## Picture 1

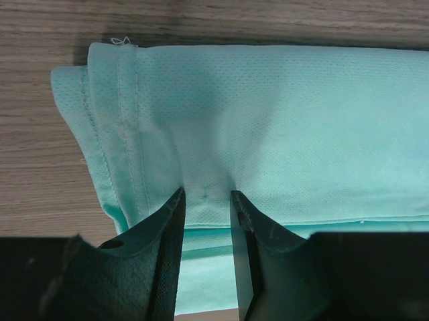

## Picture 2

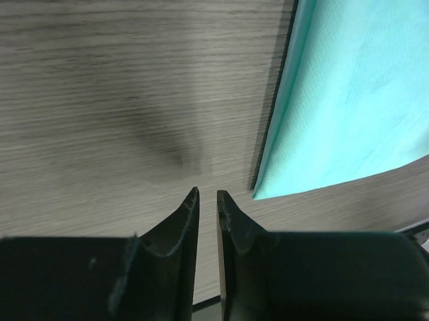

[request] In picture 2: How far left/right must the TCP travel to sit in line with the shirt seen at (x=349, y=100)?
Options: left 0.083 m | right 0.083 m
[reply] right 0.083 m
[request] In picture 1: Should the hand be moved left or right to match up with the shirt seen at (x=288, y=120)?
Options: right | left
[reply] right
